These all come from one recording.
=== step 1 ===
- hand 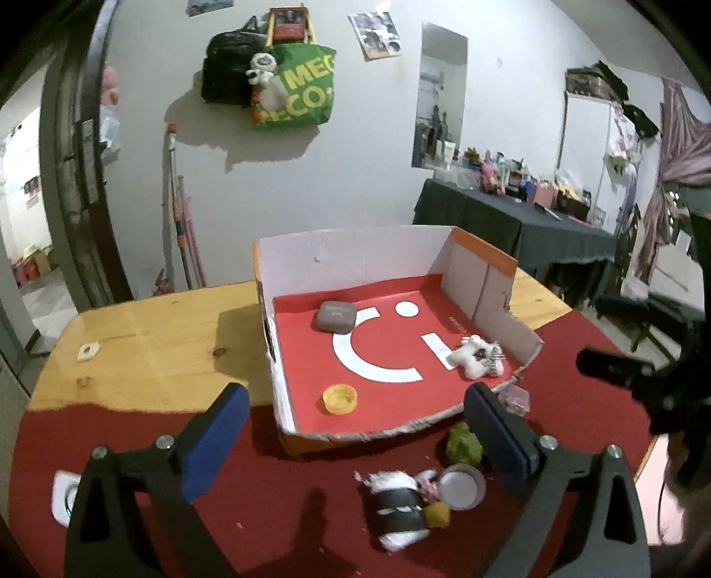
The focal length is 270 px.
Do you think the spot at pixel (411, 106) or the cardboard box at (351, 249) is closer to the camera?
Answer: cardboard box at (351, 249)
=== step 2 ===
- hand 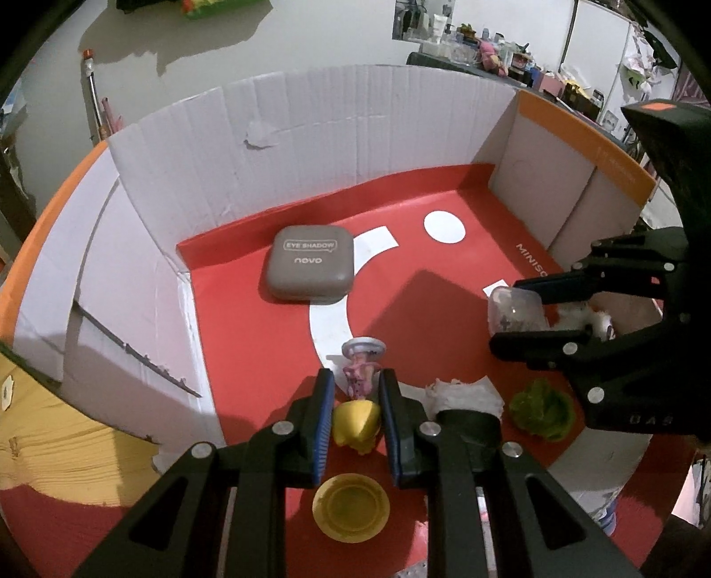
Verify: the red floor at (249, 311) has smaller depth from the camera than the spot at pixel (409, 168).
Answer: Yes
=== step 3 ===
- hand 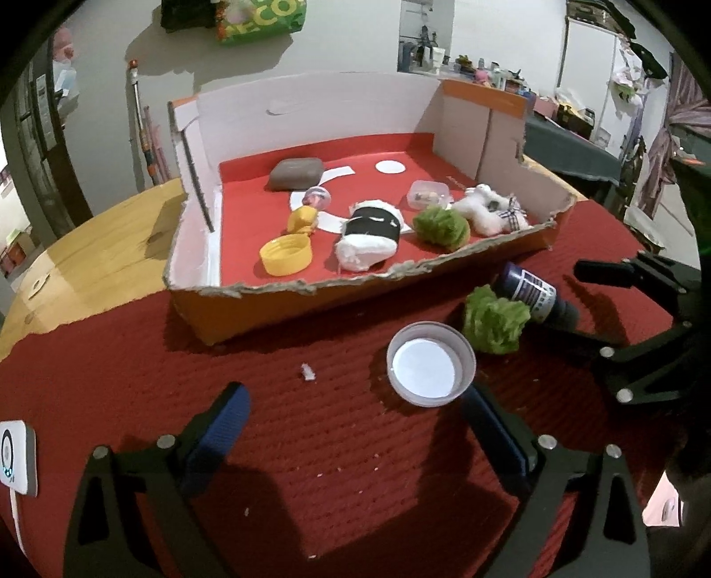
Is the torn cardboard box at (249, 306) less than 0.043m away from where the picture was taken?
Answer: No
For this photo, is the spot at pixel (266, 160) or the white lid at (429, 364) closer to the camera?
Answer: white lid at (429, 364)
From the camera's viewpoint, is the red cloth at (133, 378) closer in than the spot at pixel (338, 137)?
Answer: Yes
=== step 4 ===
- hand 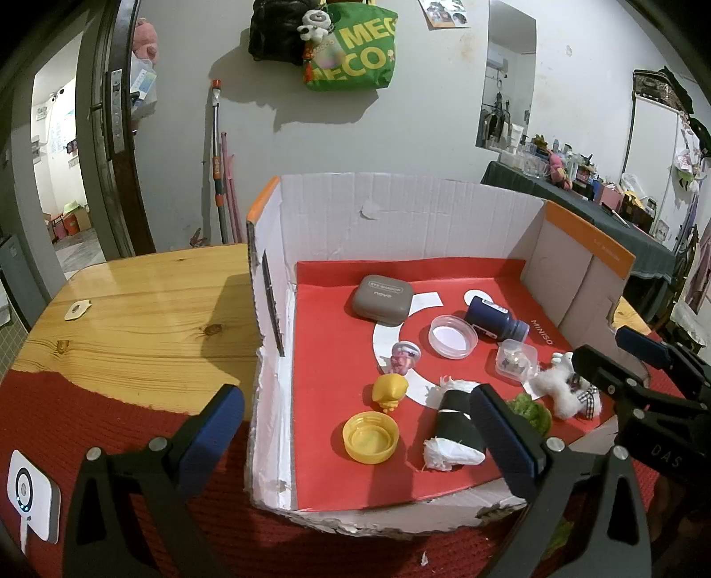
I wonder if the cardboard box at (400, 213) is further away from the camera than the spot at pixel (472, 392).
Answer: Yes
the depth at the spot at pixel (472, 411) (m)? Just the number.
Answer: 0.098
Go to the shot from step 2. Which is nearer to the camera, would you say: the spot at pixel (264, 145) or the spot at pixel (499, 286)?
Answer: spot at pixel (264, 145)
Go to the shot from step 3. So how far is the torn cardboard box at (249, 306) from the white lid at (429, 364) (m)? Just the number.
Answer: 0.081
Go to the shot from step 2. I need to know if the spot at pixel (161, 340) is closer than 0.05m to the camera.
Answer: No
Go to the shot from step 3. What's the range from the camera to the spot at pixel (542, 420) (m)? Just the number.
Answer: 0.102
